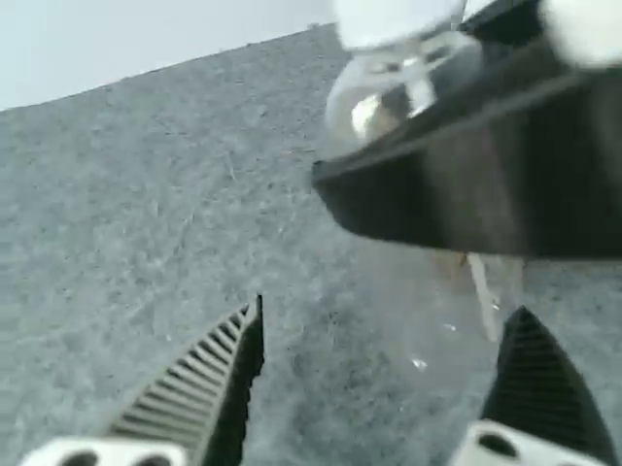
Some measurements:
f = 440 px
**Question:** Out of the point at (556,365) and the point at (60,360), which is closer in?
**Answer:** point at (556,365)

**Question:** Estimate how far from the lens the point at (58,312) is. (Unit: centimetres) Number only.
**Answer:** 24.1

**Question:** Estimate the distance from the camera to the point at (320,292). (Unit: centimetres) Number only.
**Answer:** 23.4

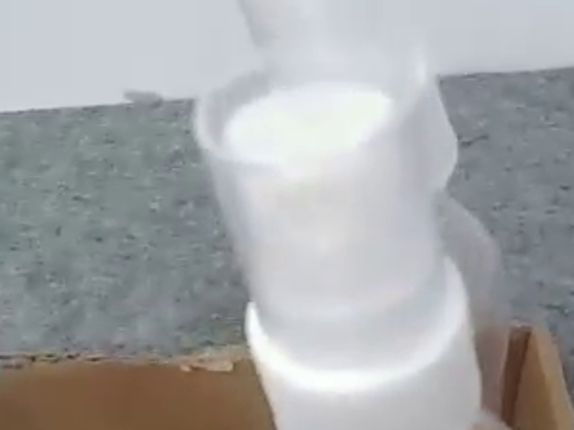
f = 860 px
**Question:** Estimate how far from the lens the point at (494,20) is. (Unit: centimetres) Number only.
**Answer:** 44.4

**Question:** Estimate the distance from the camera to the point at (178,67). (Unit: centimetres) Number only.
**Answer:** 47.9

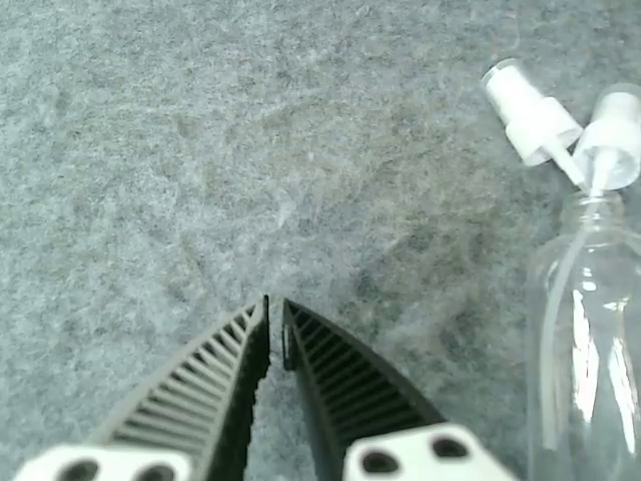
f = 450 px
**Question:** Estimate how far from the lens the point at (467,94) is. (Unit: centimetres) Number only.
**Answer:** 17.1

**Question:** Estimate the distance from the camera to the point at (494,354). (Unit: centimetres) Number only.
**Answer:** 14.3

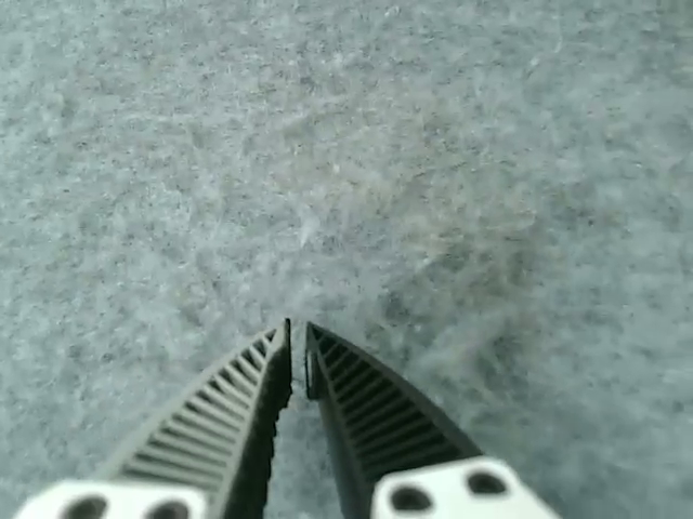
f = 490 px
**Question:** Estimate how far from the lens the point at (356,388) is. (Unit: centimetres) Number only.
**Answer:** 10.6

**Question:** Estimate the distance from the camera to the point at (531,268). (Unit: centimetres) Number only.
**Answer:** 15.2

